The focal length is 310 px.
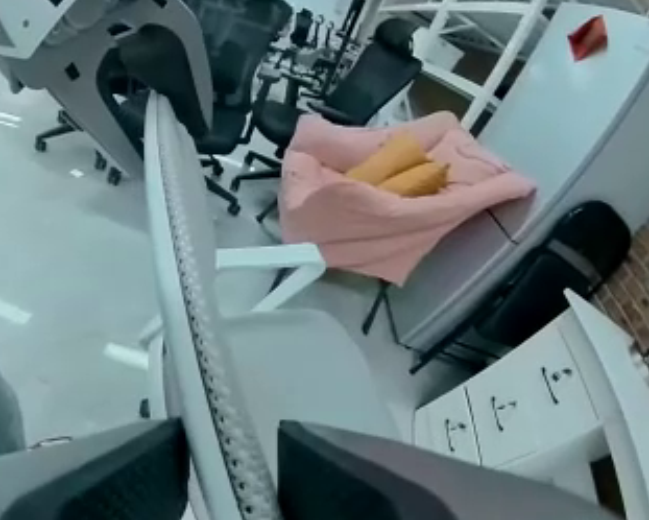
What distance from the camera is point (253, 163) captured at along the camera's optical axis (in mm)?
1948

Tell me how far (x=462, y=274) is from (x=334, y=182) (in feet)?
2.099

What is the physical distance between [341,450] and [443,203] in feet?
3.334

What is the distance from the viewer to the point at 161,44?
16.9 centimetres

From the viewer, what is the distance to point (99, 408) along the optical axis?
0.677 meters

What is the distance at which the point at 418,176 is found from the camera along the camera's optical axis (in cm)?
115.2

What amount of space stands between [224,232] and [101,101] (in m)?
1.343

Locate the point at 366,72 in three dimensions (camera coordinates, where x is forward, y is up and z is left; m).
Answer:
(1.643, 1.018, -0.267)

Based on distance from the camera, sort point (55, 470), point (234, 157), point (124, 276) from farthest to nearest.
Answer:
point (234, 157)
point (124, 276)
point (55, 470)

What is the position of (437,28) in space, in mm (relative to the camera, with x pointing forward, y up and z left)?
(1871, 1496, -814)

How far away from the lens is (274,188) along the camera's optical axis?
6.008ft

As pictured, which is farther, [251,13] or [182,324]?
[251,13]

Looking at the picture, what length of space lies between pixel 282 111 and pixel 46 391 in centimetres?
153.7

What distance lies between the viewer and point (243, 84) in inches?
53.62

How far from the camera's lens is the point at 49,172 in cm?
112.8

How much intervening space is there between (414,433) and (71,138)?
7.350ft

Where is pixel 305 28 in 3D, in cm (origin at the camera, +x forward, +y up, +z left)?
(466.7, 382.9, 12.0)

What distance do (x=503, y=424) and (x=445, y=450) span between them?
23.3cm

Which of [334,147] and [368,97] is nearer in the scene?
[334,147]

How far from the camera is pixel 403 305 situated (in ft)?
4.829

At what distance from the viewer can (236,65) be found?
1310mm

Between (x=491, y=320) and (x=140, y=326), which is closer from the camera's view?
(x=140, y=326)

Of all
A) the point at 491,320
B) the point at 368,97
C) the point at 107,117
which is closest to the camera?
the point at 107,117
